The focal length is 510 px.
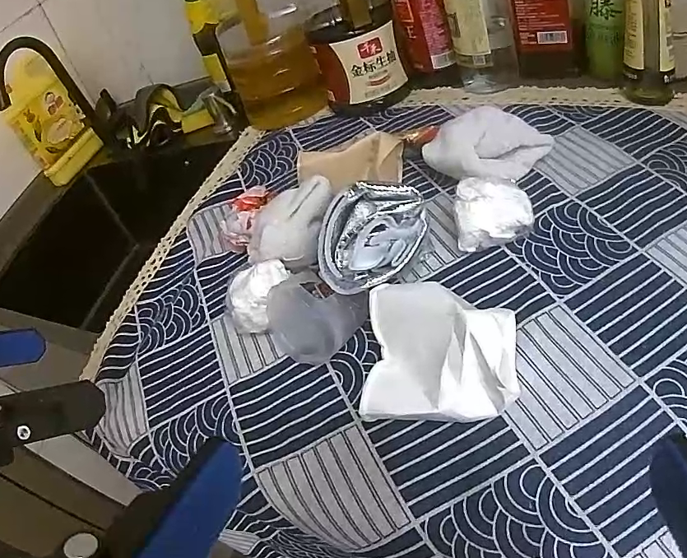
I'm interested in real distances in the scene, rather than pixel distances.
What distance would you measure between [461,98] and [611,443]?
1.292 feet

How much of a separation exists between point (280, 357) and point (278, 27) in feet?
1.226

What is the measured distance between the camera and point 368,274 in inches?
11.85

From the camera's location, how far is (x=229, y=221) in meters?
0.418

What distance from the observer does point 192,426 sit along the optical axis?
0.336 meters

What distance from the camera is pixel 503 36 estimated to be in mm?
454

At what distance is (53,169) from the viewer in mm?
781

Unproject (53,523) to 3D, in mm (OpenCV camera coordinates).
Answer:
(-636, 483, 842)

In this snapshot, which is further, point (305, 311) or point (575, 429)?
point (305, 311)

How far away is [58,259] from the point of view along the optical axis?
2.576 feet

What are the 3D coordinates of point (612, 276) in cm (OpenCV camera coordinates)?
(17.2, -0.3, 29.3)

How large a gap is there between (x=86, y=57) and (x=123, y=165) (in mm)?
257

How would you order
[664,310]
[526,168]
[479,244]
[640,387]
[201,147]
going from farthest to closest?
[201,147] > [526,168] > [479,244] > [664,310] > [640,387]

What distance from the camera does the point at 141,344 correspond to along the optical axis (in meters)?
0.417

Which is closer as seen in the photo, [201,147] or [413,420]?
[413,420]

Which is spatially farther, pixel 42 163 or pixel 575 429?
pixel 42 163

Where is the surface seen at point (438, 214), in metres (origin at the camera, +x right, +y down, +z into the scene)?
(0.074, -0.051, 0.392)

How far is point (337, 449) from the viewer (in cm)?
28.6

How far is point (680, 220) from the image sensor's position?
301 millimetres

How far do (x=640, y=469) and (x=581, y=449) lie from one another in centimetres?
3.4

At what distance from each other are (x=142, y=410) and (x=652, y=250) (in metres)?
0.392

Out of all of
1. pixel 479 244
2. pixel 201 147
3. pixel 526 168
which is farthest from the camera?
pixel 201 147

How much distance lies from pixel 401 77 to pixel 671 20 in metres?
0.295
